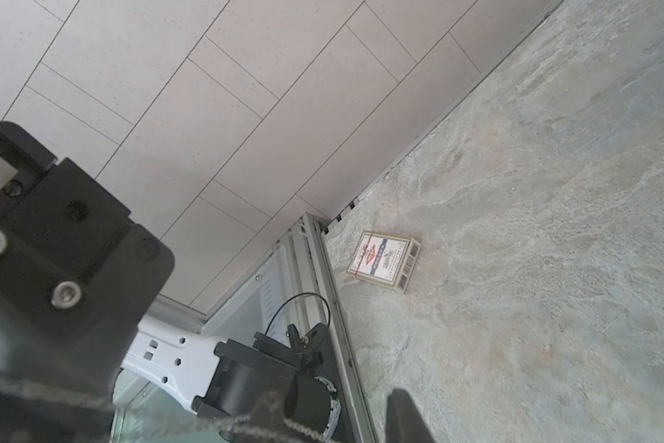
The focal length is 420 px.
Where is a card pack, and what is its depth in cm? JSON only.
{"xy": [383, 259], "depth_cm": 52.7}
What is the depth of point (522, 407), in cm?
34.4
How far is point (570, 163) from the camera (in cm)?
42.4
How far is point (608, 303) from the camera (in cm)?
33.7
